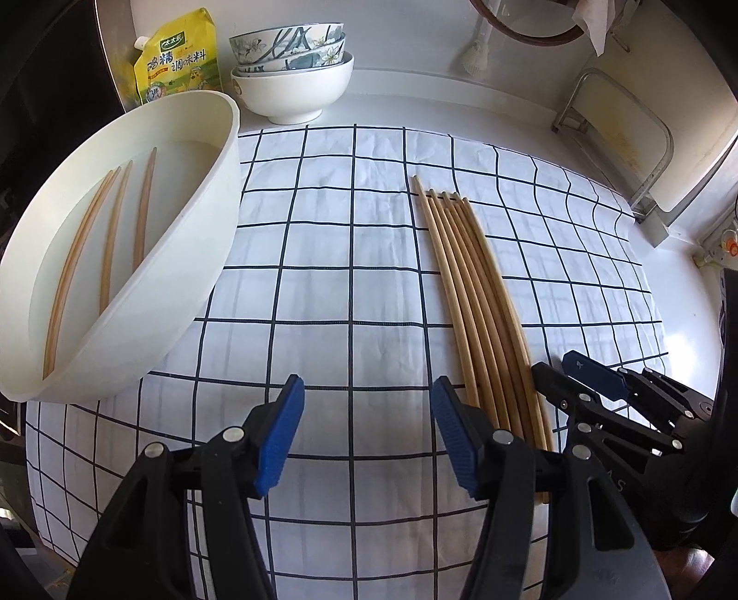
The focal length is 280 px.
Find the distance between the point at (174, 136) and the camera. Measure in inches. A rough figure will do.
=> 8 inches.
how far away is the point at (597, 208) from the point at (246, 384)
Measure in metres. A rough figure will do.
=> 0.39 metres.
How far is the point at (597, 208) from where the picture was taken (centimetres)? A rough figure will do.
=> 24 centimetres.
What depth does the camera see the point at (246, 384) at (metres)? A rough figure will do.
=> 0.15 metres.
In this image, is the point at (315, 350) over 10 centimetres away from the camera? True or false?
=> True.
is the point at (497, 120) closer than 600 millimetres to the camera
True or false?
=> True.
